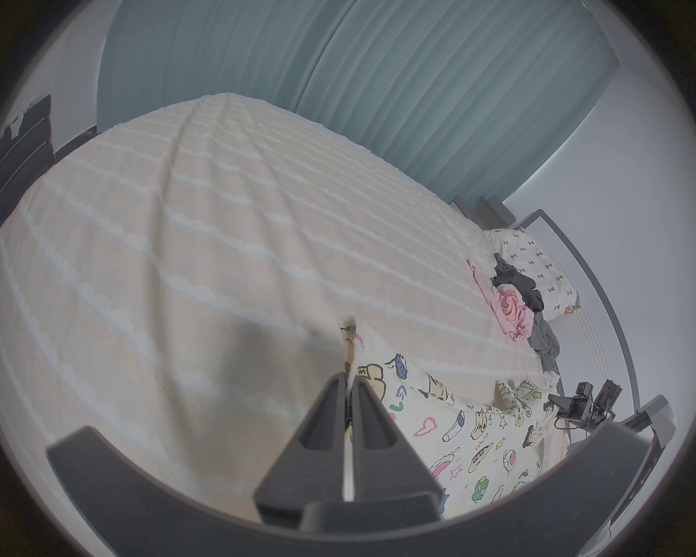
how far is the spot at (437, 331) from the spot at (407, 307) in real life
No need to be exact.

Best guess: 3 inches.

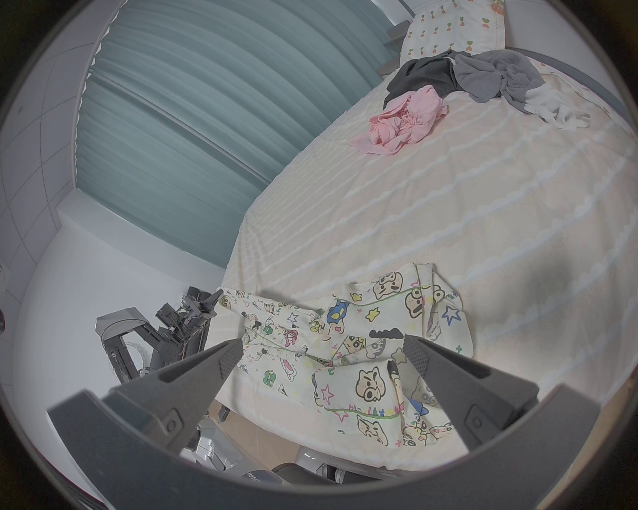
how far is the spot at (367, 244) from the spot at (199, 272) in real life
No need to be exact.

Best guess: 101 inches.

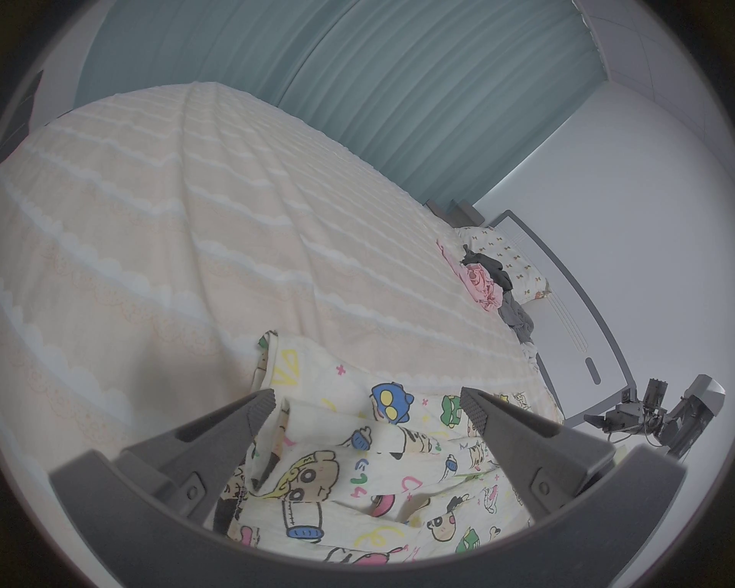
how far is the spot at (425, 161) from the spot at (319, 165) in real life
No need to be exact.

Best guess: 44 inches.

